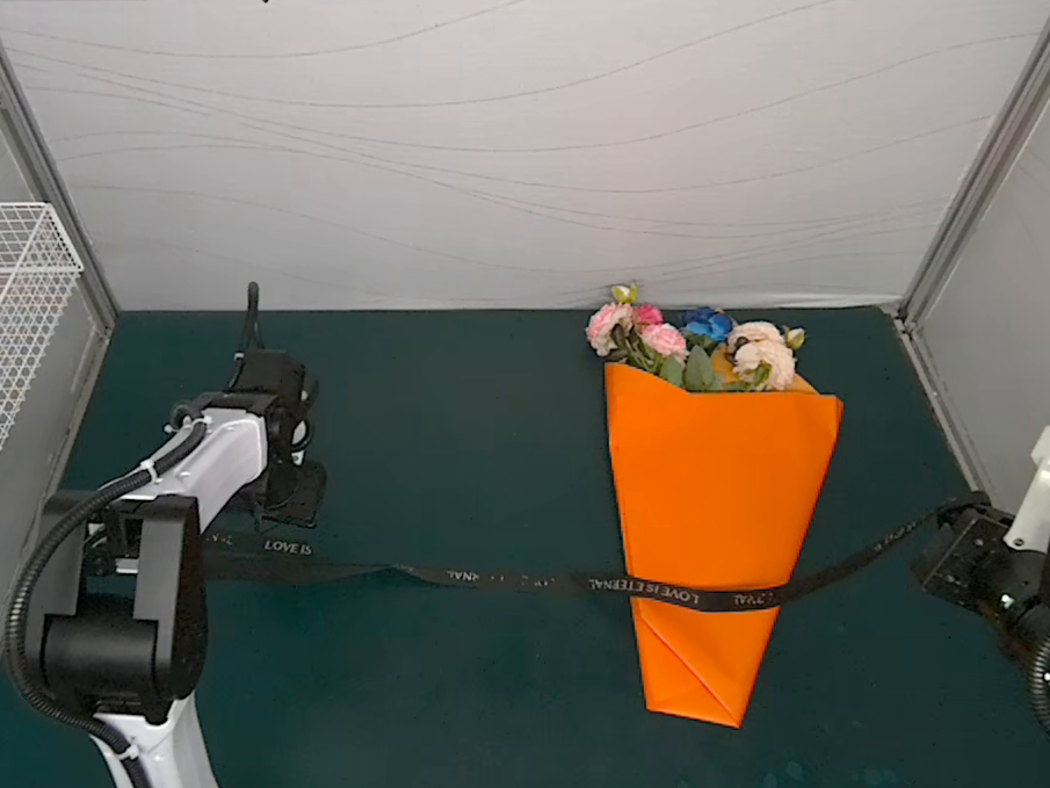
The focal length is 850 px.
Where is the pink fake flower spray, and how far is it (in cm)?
(607, 327), 116.9 cm
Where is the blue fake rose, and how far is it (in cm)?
(716, 325), 117.0 cm
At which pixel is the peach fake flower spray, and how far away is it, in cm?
(760, 356), 112.2 cm
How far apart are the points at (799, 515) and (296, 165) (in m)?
0.752
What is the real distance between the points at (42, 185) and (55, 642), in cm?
74.3
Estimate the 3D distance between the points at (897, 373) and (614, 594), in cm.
56.9
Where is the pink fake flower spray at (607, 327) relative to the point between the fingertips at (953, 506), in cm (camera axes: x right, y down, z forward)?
-19.6, -17.7, 50.4
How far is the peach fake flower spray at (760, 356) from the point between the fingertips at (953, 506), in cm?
47.7
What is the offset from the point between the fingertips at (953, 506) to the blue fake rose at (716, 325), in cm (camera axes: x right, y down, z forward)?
-4.6, -18.1, 50.5
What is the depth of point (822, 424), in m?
1.076
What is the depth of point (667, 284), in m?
1.243
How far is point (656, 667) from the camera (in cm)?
89.3
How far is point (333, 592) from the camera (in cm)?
99.1
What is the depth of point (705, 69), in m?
0.976
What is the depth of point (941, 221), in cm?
116.3
